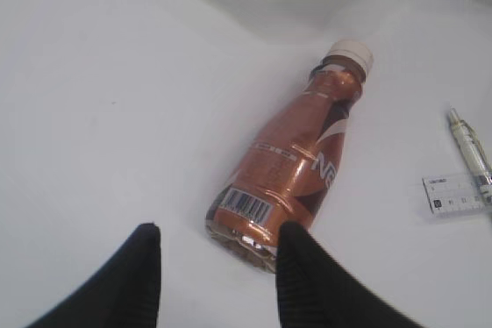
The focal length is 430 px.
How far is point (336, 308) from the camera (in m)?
0.077
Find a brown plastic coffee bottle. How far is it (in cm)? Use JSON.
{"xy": [280, 182], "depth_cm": 24.2}
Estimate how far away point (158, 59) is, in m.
0.325
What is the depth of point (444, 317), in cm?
28.1
